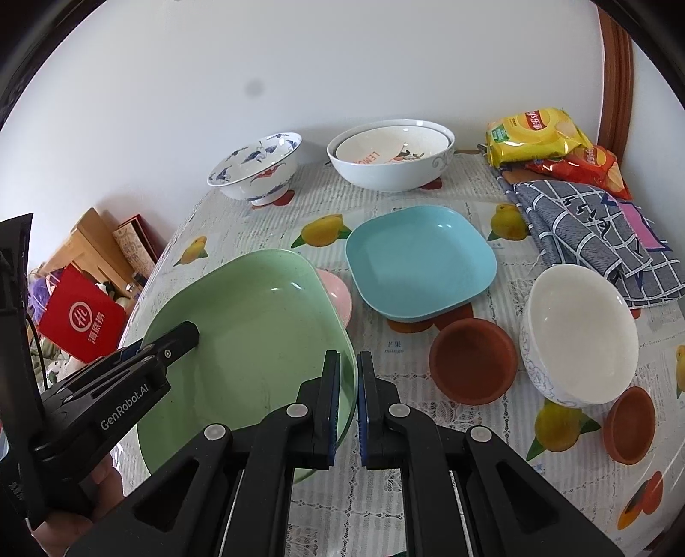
At what distance from the camera does point (260, 237) appear?
Answer:
37.2 cm.
Distance of point (486, 135) from the lens?
Answer:
35.6 cm.
What's the camera depth reading for point (572, 270)?
Answer:
16.8 cm.
If you measured from the camera, how much farther would point (353, 119) be than point (425, 256)?
Answer:
14.5 cm.
Determine whether point (268, 392) is located at a distance greater than 22 cm from the camera.
Answer:
No.
